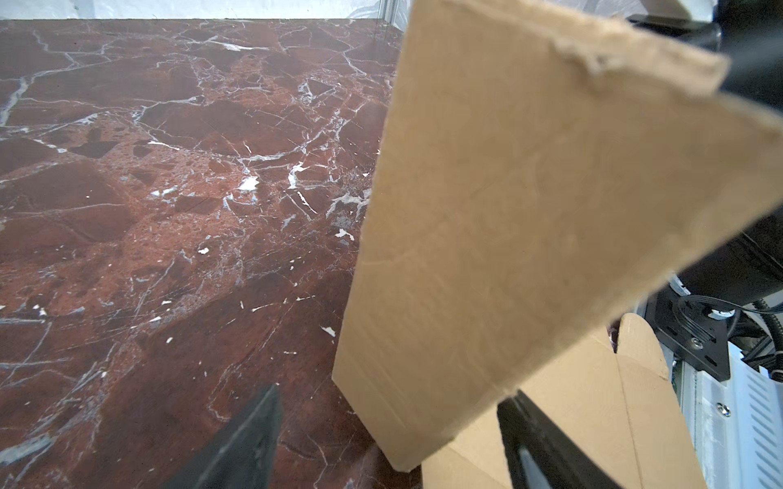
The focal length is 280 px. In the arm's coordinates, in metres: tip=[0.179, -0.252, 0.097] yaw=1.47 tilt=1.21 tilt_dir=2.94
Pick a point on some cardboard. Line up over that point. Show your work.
Cardboard: at (572, 167)
Where the gripper would land: (350, 445)
Offset right in the image ≈ 0.013 m
Offset up in the image ≈ 0.017 m
Image right, in the arm's axes = (cos(yaw), sin(yaw)) = (cos(1.47), sin(1.47)) = (0.101, 0.995)
Image up, in the arm's axes = (-sin(yaw), cos(yaw)) = (-0.995, 0.101)
Move = offset right × image right + offset up × image up = 0.013 × (0.101, 0.995) + 0.017 × (-0.995, 0.101) = (-0.016, 0.015) m
Target = tip + move = (0.179, -0.252) + (-0.016, 0.015) = (0.163, -0.237) m
Distance to move = √((-0.016)² + 0.015²) = 0.022 m
Lined up before the move (within 0.02 m)? 0.022 ≥ 0.02, so no
